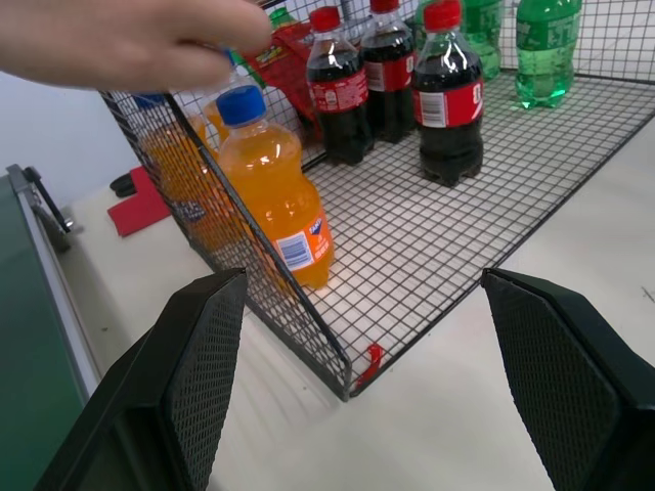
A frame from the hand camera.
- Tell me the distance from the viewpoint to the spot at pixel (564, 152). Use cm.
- 38.9 cm
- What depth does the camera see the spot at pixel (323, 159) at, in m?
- 0.487 m
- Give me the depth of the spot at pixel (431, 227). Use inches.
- 14.0 in
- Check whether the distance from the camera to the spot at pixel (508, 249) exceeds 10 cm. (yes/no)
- yes
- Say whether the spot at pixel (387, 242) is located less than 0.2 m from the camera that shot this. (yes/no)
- no
